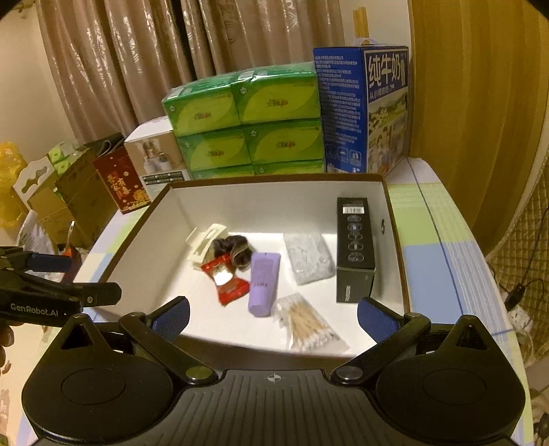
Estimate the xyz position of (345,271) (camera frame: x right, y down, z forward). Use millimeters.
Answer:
(74, 40, 254)

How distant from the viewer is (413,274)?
0.310m

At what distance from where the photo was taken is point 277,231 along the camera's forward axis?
40.4 cm

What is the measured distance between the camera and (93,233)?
94.0cm

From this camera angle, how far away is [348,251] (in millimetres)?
265

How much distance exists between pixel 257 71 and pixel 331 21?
2.427 ft

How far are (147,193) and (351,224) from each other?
16.77 inches

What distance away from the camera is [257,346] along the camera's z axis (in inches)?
10.98

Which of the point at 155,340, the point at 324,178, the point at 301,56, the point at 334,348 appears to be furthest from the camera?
the point at 301,56

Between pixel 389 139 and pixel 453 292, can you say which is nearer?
pixel 453 292

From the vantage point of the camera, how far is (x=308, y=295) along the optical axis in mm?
320

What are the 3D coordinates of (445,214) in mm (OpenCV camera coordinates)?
(301, -33, 373)

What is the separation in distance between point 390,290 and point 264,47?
1.091m

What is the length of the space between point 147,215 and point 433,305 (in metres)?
0.404

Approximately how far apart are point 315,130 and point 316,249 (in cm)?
18.3

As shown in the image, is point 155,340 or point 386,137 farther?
point 386,137

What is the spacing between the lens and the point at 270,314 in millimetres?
307

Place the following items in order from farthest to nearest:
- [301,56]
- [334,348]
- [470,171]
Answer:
[301,56]
[470,171]
[334,348]

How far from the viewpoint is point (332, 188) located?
32.5cm

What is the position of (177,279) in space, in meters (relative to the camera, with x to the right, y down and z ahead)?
(-0.148, 0.072, 0.374)

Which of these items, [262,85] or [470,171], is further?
[470,171]

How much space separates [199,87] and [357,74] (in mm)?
240

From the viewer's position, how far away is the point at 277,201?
0.362m
